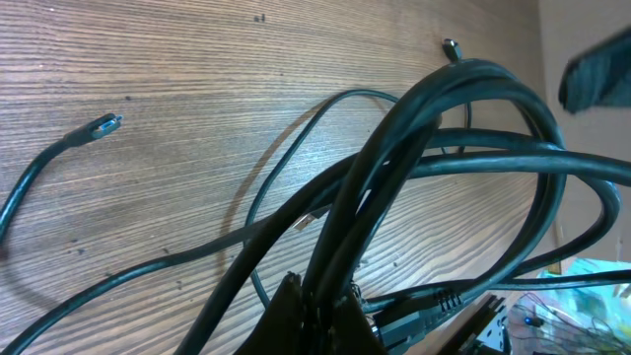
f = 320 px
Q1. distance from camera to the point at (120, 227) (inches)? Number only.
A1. 7.7

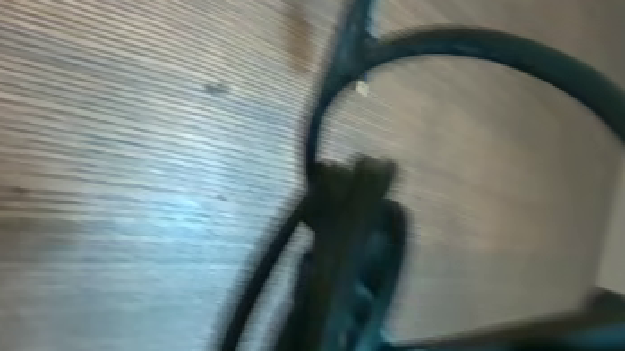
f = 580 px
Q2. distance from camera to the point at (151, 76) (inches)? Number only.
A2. 8.8

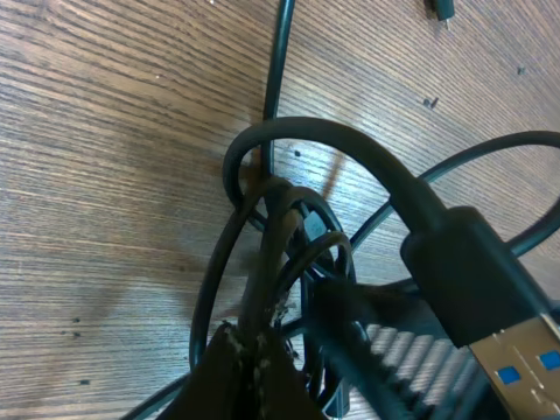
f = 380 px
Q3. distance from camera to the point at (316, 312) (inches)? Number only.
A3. 5.0

